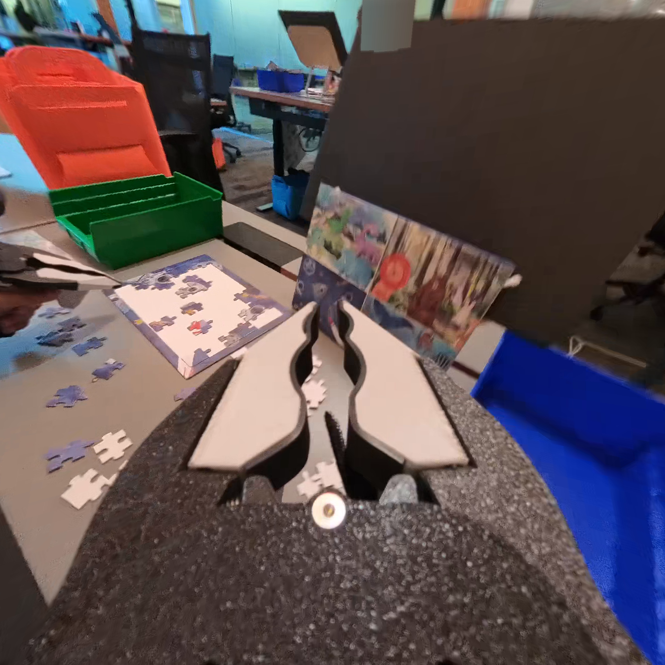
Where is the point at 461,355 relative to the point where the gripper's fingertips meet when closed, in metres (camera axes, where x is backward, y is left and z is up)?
(-0.340, -0.229, -0.056)

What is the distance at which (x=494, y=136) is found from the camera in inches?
12.42

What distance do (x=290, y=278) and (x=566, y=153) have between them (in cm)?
49.6

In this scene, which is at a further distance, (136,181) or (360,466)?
(136,181)

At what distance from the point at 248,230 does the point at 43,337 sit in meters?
0.49

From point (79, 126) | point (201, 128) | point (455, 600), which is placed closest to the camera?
point (455, 600)

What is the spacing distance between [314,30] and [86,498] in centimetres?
235.2

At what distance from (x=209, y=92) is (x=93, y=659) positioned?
1.64 meters

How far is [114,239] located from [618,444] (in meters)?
0.88

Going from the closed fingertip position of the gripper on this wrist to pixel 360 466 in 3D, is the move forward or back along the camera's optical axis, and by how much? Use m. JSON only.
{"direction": "back", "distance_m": 0.077}

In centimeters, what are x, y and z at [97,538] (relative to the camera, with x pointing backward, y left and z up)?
(-5.1, 4.3, -3.8)

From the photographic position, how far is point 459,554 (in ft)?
0.15

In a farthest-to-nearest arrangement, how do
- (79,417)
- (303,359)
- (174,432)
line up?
(79,417) → (303,359) → (174,432)

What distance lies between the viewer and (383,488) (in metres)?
0.07

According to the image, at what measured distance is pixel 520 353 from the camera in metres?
0.39

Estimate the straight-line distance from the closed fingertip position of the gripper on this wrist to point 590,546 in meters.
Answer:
0.40

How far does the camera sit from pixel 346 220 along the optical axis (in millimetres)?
415

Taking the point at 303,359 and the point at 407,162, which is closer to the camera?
the point at 303,359

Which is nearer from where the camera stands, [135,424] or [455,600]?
[455,600]

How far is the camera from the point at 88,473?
0.998 feet

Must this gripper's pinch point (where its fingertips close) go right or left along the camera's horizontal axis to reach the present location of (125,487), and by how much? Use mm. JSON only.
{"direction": "left", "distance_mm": 43}

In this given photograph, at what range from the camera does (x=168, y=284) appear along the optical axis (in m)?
0.56

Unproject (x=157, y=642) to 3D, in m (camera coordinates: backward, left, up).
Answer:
(-0.038, 0.024, -0.042)

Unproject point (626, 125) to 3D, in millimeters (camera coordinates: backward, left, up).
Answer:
(-250, -263, 185)

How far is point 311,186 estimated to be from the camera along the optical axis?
49.7cm

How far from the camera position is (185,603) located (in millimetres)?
41

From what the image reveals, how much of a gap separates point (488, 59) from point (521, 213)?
0.581 feet
